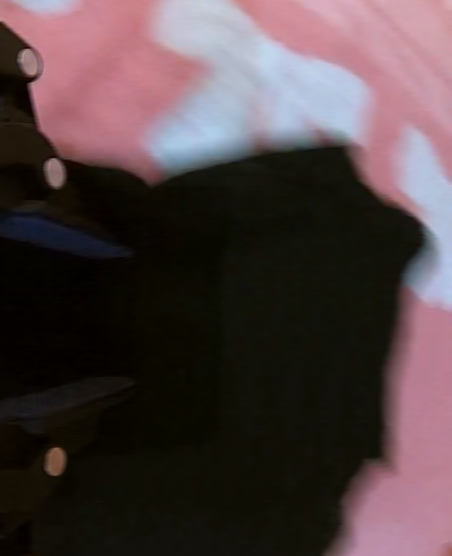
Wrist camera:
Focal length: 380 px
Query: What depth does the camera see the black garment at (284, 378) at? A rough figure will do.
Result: Approx. 16 cm.
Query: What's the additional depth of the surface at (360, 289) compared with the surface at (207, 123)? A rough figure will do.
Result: Approx. 4 cm.
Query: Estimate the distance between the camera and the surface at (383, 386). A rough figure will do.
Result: Approx. 19 cm.
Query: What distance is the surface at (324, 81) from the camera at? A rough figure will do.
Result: Approx. 15 cm.
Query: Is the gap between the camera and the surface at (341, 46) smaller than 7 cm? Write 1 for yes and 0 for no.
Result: 0
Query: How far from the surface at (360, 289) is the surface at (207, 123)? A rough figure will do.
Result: Approx. 10 cm.
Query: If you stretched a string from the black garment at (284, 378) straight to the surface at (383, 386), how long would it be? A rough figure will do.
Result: Approx. 7 cm.
